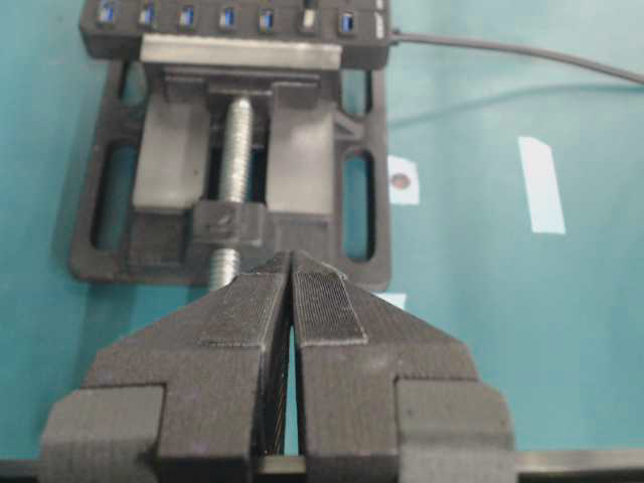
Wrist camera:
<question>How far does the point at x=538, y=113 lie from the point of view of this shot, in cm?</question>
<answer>37.3 centimetres, roughly.</answer>
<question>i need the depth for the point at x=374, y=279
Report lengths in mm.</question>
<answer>313 millimetres, roughly.</answer>
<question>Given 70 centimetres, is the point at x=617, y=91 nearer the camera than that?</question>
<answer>yep</answer>
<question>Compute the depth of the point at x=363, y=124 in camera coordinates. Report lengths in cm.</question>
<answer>Estimated at 35.4 centimetres.</answer>
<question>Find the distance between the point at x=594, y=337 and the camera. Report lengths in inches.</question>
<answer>About 12.3 inches from the camera.</answer>
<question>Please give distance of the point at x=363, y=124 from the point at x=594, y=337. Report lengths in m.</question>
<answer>Looks like 0.162 metres.</answer>
